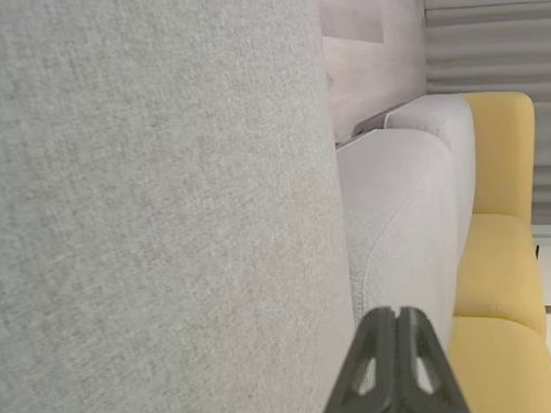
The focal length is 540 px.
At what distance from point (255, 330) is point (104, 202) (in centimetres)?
9.8

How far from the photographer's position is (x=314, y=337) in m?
0.304

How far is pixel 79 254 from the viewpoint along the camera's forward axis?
0.496ft

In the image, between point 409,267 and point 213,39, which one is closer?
point 213,39

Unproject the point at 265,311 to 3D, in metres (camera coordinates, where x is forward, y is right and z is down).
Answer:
(0.243, -0.005, 0.047)

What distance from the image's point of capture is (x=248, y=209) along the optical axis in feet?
0.774

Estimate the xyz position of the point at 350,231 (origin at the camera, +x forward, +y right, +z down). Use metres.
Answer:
(0.685, 0.095, 0.031)

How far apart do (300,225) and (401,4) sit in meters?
2.672

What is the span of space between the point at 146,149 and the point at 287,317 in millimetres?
122

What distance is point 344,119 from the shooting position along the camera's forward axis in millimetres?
1742

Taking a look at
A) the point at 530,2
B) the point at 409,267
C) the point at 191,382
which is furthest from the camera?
the point at 530,2

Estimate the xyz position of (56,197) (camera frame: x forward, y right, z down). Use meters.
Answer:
(0.147, -0.053, -0.001)

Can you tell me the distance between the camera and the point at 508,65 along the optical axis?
3.358 metres

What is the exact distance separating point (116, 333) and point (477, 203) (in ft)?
9.193

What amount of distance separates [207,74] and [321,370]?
0.600 ft

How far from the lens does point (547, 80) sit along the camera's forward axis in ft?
10.797

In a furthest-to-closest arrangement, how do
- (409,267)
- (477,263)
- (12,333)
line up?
(477,263) > (409,267) > (12,333)

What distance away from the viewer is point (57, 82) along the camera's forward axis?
0.494ft

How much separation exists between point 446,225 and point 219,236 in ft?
3.528

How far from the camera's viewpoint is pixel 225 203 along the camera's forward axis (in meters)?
0.219

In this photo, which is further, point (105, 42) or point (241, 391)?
point (241, 391)

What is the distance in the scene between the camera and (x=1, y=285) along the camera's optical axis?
13.2 centimetres

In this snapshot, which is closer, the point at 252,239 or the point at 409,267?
the point at 252,239
